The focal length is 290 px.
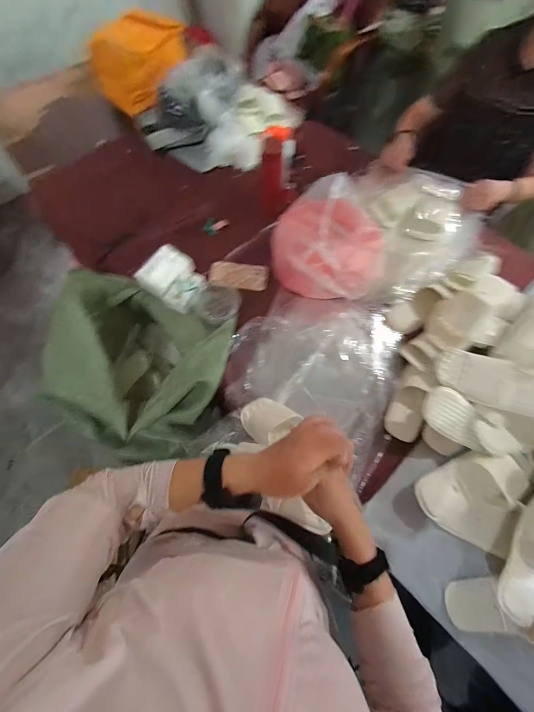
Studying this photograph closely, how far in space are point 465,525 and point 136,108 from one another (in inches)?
63.36

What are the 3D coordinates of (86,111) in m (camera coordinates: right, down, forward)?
(-0.764, -1.031, 1.220)

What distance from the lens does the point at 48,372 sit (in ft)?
2.386

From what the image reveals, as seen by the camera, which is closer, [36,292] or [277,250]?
[277,250]

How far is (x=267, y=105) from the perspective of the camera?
103.1 cm

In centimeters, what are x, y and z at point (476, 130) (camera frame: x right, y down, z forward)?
(63.8, -68.9, 88.2)

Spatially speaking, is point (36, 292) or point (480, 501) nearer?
point (480, 501)

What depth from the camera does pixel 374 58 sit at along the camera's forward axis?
1399 mm

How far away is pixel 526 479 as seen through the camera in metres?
0.609

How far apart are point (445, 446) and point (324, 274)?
19.16 inches

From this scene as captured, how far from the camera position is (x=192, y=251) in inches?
39.15

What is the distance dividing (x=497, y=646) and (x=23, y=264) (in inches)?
84.18

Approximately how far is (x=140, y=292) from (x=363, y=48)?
1.614m

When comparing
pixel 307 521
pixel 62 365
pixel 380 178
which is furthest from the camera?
pixel 380 178

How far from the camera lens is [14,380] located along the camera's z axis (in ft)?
4.269

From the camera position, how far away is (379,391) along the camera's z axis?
0.732 metres

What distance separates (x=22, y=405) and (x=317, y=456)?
1.495 m

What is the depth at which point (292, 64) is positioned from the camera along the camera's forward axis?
1.404 meters

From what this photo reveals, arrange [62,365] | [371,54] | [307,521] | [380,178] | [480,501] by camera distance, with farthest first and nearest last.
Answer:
[371,54]
[380,178]
[62,365]
[480,501]
[307,521]

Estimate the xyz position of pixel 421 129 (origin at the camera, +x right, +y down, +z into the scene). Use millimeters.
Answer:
(530, -777, 993)

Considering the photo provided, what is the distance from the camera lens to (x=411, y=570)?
1.983 ft

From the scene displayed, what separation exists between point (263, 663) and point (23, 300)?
1.909 meters

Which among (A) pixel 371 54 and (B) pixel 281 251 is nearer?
(B) pixel 281 251
